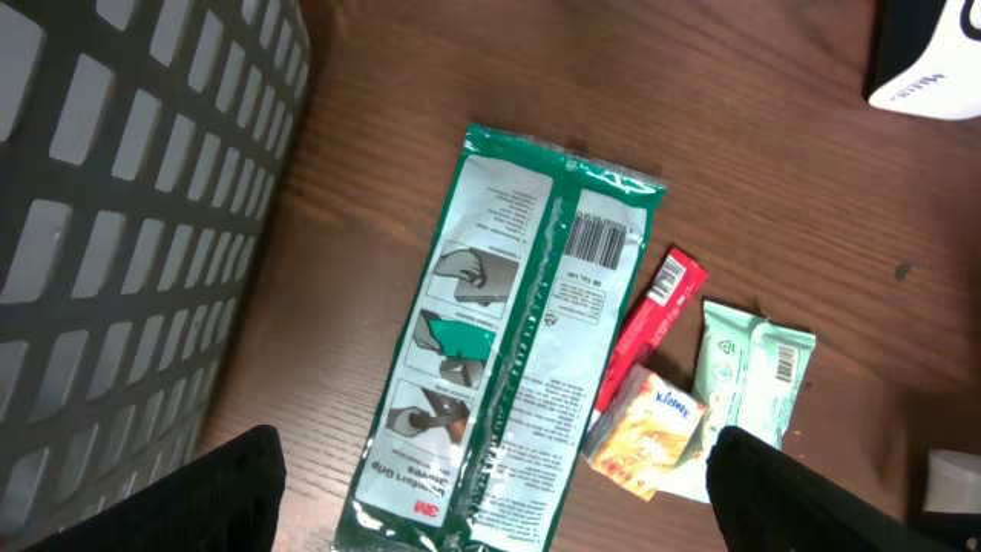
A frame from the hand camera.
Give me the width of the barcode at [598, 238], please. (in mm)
I'd put it at 34mm.
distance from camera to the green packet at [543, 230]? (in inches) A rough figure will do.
Somewhere near 13in.
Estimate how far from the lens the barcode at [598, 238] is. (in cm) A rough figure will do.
Roughly 33cm.
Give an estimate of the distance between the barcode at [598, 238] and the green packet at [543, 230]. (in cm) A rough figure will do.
Straight line: 4cm.
